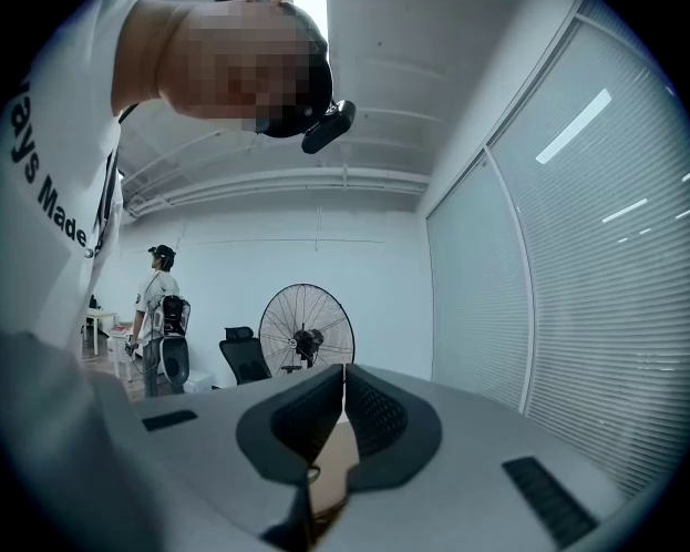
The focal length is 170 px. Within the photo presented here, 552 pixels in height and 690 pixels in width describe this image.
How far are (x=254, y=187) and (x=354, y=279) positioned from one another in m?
1.82

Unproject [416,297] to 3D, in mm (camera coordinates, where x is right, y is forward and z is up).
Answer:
(903, 2003, -271)

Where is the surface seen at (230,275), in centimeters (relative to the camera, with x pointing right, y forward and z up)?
(-162.1, 211.0, 0.8)

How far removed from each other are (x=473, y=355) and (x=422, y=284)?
3.680ft

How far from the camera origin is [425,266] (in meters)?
1.96

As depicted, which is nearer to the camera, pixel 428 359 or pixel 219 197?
pixel 428 359

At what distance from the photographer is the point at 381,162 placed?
2.24 metres

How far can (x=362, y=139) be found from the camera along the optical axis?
188.6 cm

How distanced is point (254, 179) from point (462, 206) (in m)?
2.33

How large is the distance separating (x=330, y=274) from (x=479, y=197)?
5.700ft

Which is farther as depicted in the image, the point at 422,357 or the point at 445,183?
the point at 422,357

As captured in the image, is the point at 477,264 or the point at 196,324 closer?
the point at 477,264

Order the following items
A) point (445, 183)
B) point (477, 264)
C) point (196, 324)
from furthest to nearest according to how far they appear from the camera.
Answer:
point (196, 324) > point (445, 183) > point (477, 264)

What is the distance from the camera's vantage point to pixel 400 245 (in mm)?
2192

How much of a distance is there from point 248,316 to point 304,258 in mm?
1066

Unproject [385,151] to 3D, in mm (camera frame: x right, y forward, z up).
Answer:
(653, 2261, 1972)

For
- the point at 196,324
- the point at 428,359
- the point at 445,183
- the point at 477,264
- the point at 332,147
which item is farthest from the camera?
the point at 332,147

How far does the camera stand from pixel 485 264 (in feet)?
3.36

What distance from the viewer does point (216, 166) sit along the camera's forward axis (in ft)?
7.57

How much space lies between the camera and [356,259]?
2.15m

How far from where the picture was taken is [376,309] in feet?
6.52

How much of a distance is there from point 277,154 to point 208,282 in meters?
2.31

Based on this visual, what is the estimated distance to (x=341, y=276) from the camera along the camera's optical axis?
82.62 inches
